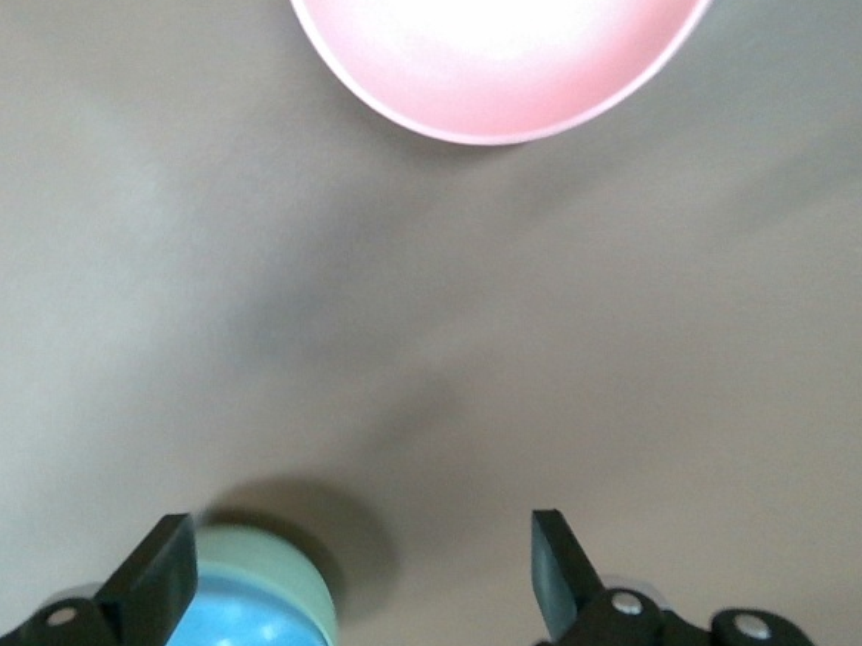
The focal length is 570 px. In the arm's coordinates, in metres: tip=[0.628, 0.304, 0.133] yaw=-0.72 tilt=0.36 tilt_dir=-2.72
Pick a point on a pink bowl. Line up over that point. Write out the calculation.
Pink bowl: at (474, 49)
Where the gripper would land: (421, 312)
Offset right in the image ≈ 0.021 m
Offset up in the image ≈ 0.121 m
Image right, in the arm's axes = (cos(yaw), sin(yaw)) = (cos(-0.72), sin(-0.72)) = (0.752, -0.659)
Image up, in the arm's axes = (-sin(yaw), cos(yaw)) = (0.659, 0.752)
Move = offset right × image right + offset up × image up = 0.021 × (0.752, -0.659) + 0.121 × (0.659, 0.752) = (0.096, 0.077) m
New position = tip + move = (0.628, 0.304) + (0.096, 0.077) = (0.724, 0.381) m
Distance to move = √(0.096² + 0.077²) = 0.123 m
Lined up before the move (within 0.02 m)? 0.123 ≥ 0.02, so no
